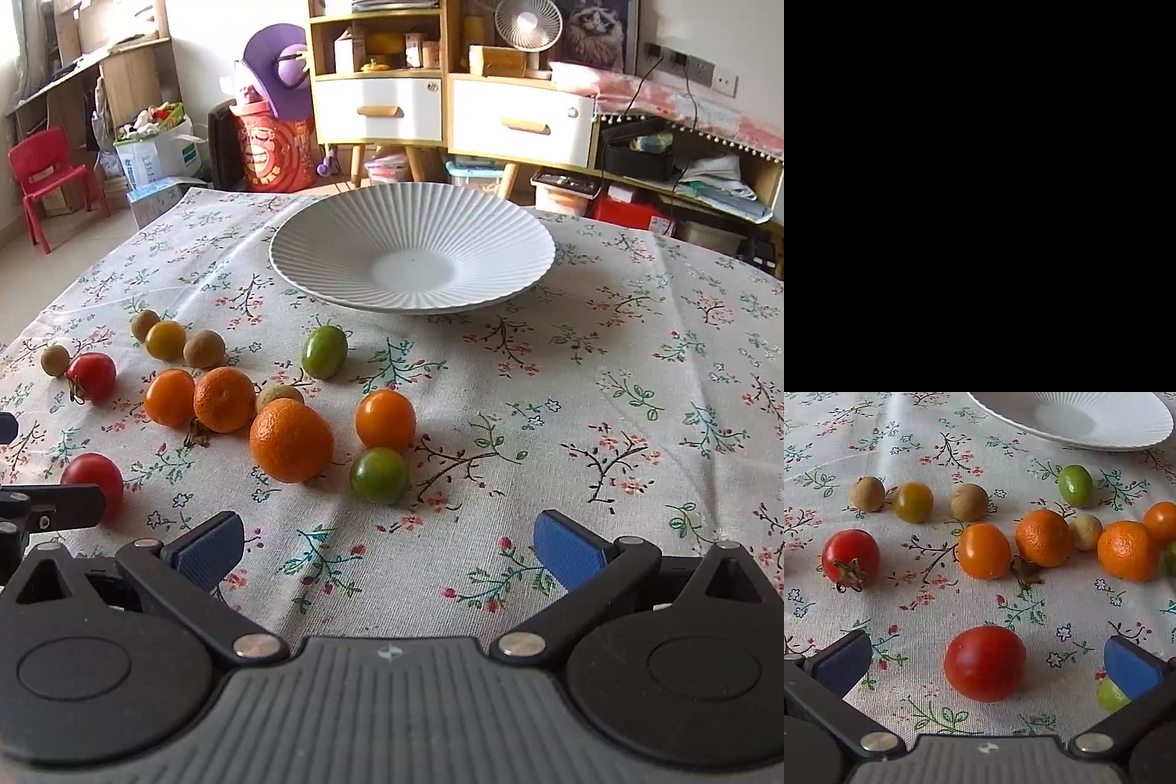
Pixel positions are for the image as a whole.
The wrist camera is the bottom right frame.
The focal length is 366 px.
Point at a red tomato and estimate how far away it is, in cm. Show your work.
Location: (984, 663)
Endpoints: (944, 657), (1024, 669)
Apparent size = sqrt((1024 - 944)**2 + (669 - 657)**2) = 81 px
Physical size ~ 3.8 cm
Depth = focal length * physical size / apparent size = 366 * 3.8 / 81 = 17.2 cm
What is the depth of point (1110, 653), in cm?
13.0
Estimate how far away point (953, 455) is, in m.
0.298
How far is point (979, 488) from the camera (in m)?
0.246
